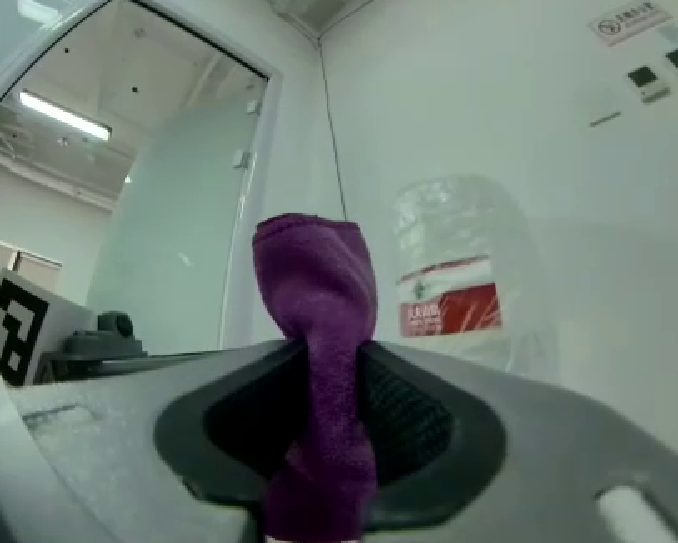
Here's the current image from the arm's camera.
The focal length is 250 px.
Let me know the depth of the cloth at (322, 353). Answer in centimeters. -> 10.3
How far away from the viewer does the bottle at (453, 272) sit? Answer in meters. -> 0.340
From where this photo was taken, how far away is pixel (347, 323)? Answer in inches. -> 4.2
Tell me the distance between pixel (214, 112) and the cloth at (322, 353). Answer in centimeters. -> 147.0
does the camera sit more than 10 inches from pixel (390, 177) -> yep
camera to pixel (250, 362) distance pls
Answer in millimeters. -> 89
